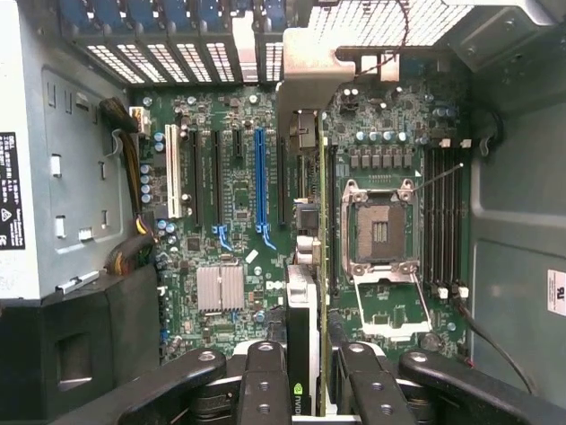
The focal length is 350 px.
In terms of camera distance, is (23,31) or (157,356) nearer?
(23,31)

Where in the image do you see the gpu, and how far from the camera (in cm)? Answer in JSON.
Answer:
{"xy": [302, 309], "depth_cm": 12.5}

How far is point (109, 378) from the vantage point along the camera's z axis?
22.9 cm

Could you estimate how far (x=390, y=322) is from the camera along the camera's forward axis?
0.355 meters

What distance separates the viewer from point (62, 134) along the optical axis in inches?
8.87

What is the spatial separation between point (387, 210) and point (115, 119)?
25.3 centimetres

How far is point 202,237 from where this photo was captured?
1.125ft

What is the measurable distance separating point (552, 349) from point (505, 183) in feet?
0.442

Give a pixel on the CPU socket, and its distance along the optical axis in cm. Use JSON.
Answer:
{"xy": [382, 234], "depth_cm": 34.7}

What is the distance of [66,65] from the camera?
23.3 cm

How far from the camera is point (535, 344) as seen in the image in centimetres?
26.6

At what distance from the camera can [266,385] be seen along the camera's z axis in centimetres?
8.4

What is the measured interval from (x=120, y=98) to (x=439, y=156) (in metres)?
0.305

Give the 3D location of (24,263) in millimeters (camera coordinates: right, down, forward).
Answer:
(-145, 29, 196)

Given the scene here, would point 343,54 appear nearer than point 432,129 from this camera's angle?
Yes

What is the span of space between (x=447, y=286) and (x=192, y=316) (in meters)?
0.253

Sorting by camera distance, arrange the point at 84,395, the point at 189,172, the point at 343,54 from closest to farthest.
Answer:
the point at 84,395, the point at 343,54, the point at 189,172

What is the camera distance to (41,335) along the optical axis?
196mm

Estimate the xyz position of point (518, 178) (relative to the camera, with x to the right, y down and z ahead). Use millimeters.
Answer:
(193, -28, 287)
